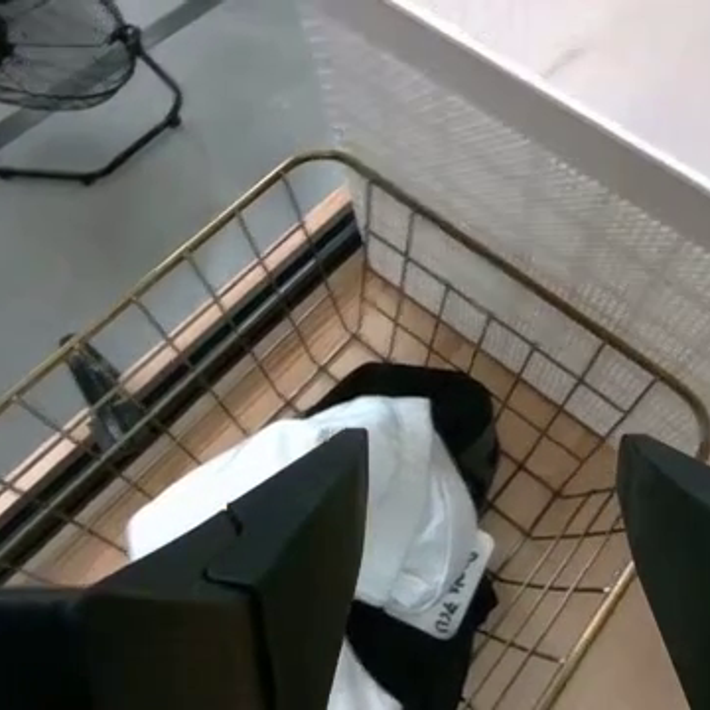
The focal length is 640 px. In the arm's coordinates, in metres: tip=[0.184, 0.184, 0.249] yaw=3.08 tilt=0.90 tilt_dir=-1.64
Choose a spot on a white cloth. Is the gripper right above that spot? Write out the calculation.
White cloth: at (405, 501)
Going straight down, the gripper lands at: (464, 645)
Offset right in the picture ≈ -0.025 m
Offset up in the picture ≈ 0.047 m
Picture right, in the arm's axes = (cos(yaw), sin(yaw)) = (cos(3.08), sin(3.08)) = (-0.998, 0.062)
Picture up, in the arm's axes = (-sin(yaw), cos(yaw)) = (-0.062, -0.998)
Move = offset right × picture right + offset up × picture up = -0.025 × (-0.998, 0.062) + 0.047 × (-0.062, -0.998) = (0.022, -0.048) m
New position = tip + move = (0.184, 0.184) + (0.022, -0.048) = (0.206, 0.136) m
Distance to move = √(0.022² + (-0.048)²) = 0.053 m
Lined up (within 0.02 m)? 0.053 ≥ 0.02, so no
